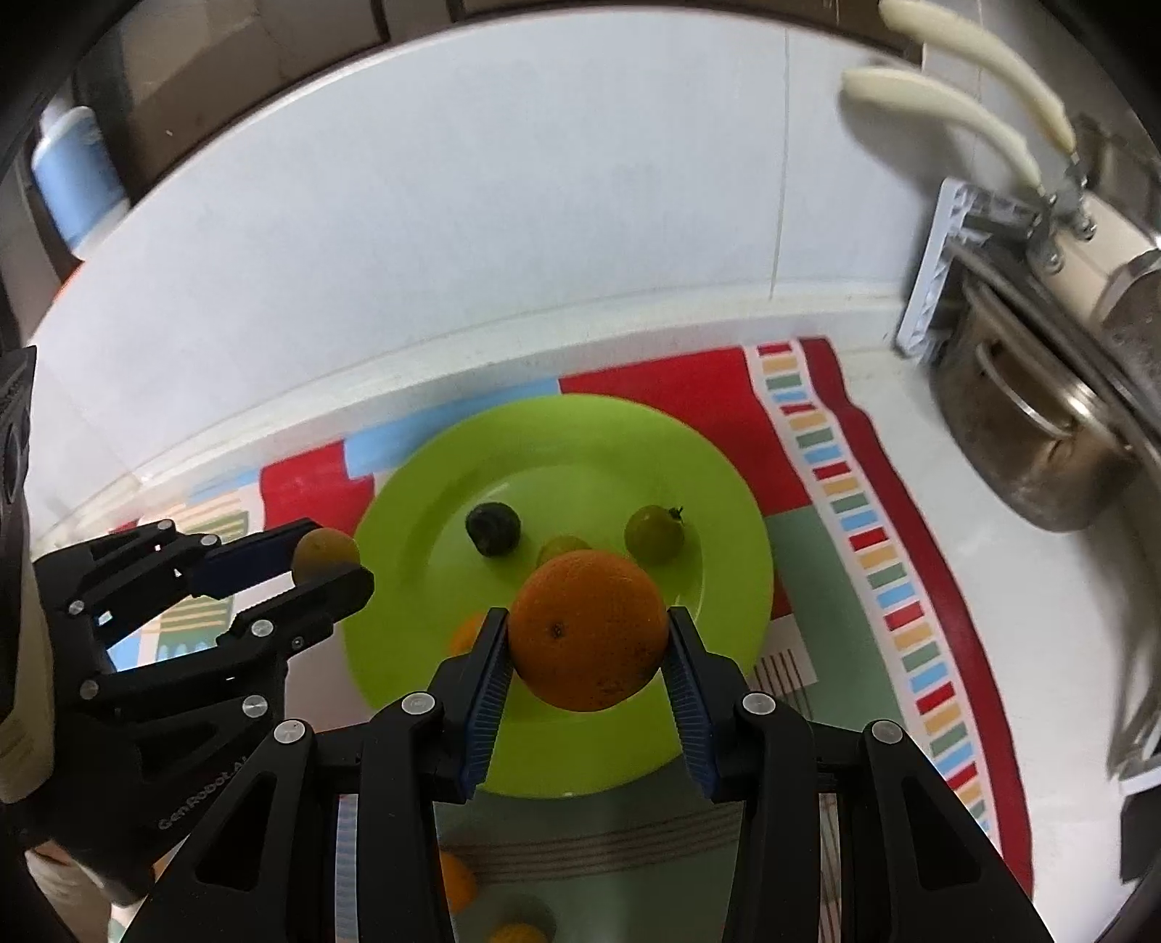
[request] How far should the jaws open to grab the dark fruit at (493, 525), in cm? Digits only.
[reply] 2.6
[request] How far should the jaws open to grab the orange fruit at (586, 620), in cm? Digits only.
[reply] 3.8
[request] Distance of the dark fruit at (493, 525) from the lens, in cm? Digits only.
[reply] 21.4
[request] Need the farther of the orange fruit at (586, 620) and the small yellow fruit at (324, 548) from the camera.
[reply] small yellow fruit
